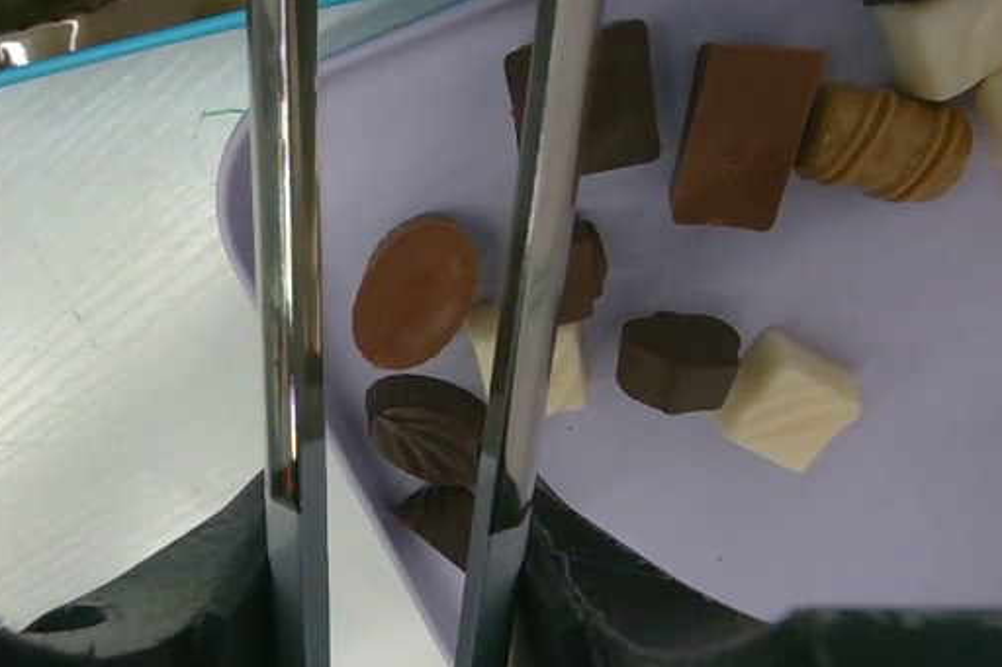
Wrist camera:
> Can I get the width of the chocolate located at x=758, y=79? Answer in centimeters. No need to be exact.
2 cm
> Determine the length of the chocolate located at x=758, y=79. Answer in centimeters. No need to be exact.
3 cm
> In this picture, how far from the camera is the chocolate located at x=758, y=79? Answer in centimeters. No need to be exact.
16 cm
